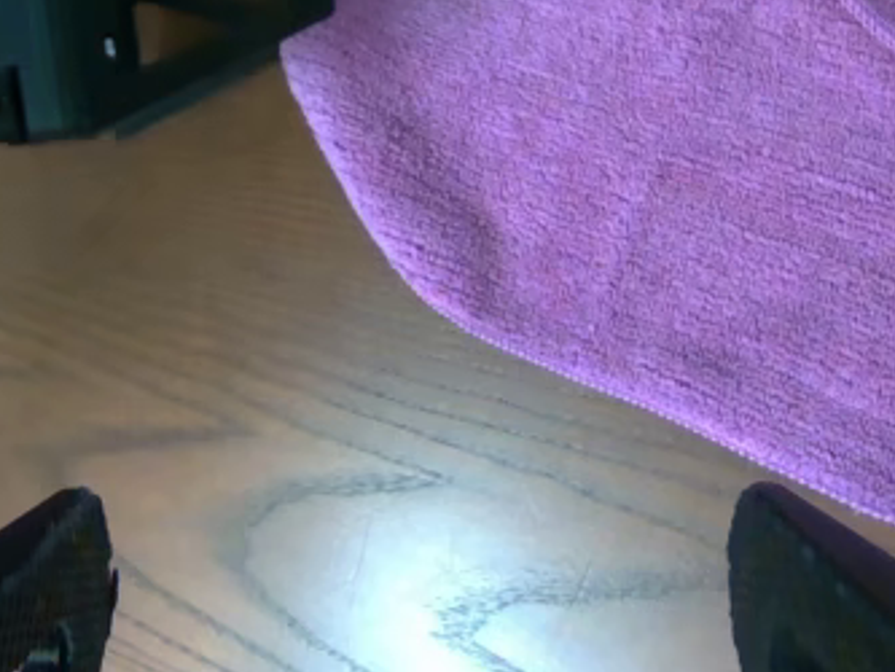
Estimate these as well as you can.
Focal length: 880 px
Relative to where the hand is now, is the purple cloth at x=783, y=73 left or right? Right
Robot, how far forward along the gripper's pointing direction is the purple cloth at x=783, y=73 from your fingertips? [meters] 0.190 m
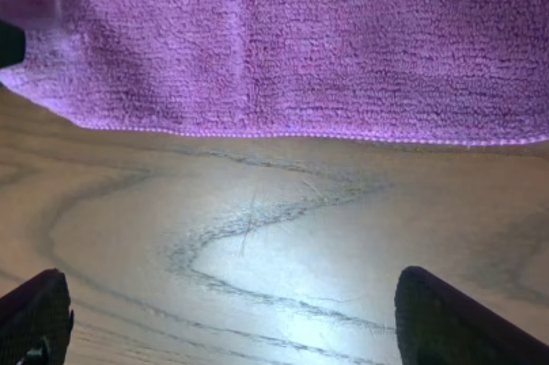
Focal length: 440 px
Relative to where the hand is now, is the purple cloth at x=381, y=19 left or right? Right
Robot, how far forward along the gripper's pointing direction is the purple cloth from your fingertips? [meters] 0.104 m
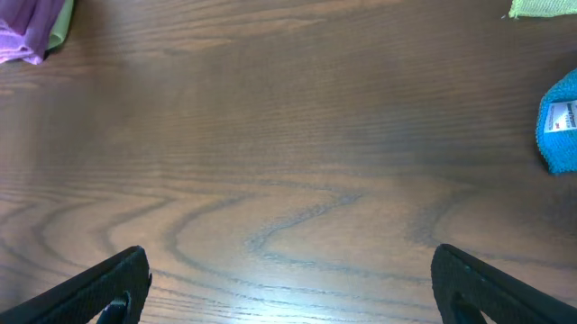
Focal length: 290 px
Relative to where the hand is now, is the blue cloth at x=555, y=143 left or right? Right
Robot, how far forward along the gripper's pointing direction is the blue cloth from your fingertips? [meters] 0.120 m
